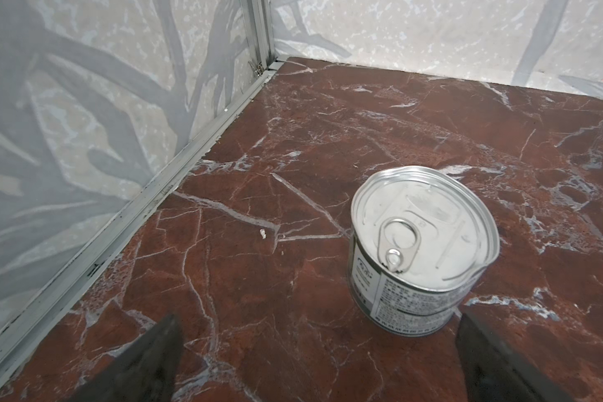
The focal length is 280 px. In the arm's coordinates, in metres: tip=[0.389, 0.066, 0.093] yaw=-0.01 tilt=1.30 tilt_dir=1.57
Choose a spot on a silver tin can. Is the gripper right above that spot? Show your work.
Silver tin can: at (426, 238)
Going straight down, the gripper lands at: (321, 394)
Gap right in the image ~ 0.056 m
Gap up in the image ~ 0.051 m
Image right, in the arm's axes = (cos(yaw), sin(yaw)) = (cos(-0.01), sin(-0.01)) = (1.000, -0.010)
Image up, in the arm's axes = (-sin(yaw), cos(yaw)) = (0.010, 1.000)
Move = gap right * image right + gap up * image up = 0.056 * (1.000, -0.010) + 0.051 * (0.010, 1.000) = (0.057, 0.050) m
Target = tip + move = (0.389, 0.066) + (0.057, 0.050) = (0.446, 0.116) m
Distance to move = sqrt(0.057**2 + 0.050**2) = 0.076 m
Lined up (within 0.02 m)? 0.076 >= 0.02, so no
